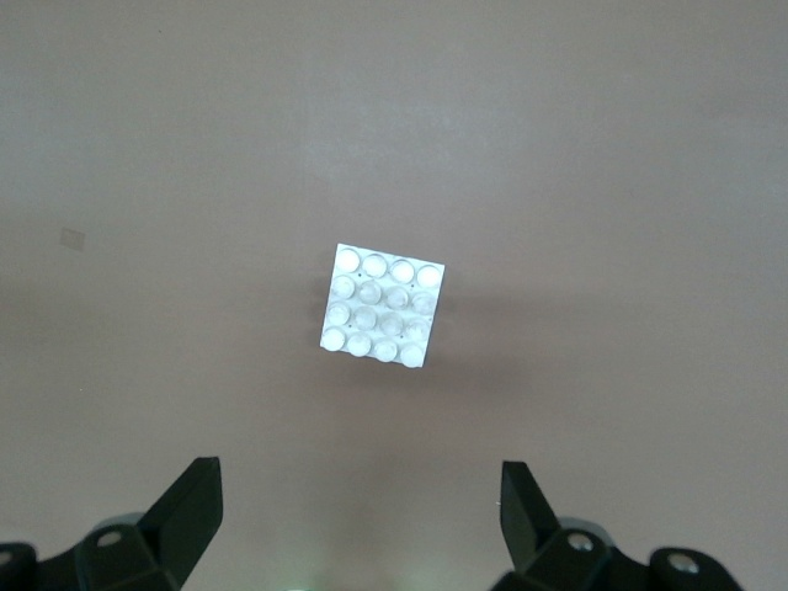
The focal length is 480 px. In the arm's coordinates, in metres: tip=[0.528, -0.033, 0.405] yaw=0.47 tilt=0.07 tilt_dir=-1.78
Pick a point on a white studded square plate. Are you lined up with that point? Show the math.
White studded square plate: pixel (382, 307)
Spot straight below the gripper: (399, 290)
Gap right in the image ≈ -0.021 m
Gap up in the image ≈ -0.021 m
Image right, in the arm's axes = (cos(yaw), sin(yaw)) = (cos(0.47), sin(0.47)) = (0.892, 0.453)
Image up, in the arm's axes = (-sin(yaw), cos(yaw)) = (-0.453, 0.892)
Move = gap right × image right + gap up × image up = -0.021 × (0.892, 0.453) + (-0.021) × (-0.453, 0.892) = (-0.009, -0.028) m
Goal = tip + move = (0.528, -0.033) + (-0.009, -0.028) = (0.519, -0.061) m
Distance to move = √((-0.009)² + (-0.028)²) = 0.029 m
Lined up (within 0.02 m)? 0.029 ≥ 0.02, so no
